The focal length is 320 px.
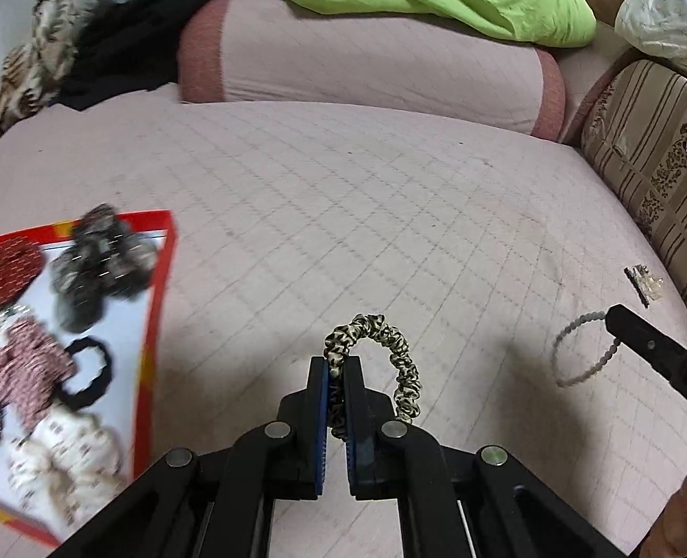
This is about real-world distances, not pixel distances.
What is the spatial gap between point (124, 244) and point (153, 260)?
0.026 m

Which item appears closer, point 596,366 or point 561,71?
point 596,366

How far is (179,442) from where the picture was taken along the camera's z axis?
0.160 metres

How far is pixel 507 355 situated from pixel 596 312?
126 mm

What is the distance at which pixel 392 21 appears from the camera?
16.47 inches

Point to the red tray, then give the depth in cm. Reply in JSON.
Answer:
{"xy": [160, 300], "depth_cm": 20.6}

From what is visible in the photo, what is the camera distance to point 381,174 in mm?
353

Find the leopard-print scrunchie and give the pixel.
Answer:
(389, 353)

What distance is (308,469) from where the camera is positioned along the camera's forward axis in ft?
0.225

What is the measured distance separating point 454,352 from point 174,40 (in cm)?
67.9

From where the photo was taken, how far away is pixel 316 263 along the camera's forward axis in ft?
0.866

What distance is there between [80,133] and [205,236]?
0.387 meters

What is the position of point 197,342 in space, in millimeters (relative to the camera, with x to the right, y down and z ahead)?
(-103, 45, 205)

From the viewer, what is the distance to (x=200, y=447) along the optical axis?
0.161 m

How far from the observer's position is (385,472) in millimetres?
68

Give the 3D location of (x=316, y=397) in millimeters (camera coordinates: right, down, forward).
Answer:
(-8, 37, 94)

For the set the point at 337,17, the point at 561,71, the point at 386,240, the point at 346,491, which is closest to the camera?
the point at 346,491

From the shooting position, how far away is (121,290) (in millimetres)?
191

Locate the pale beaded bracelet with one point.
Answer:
(580,345)

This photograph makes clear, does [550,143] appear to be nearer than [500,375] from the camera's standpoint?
No

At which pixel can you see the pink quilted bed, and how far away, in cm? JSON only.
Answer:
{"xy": [391, 205], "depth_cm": 32.2}
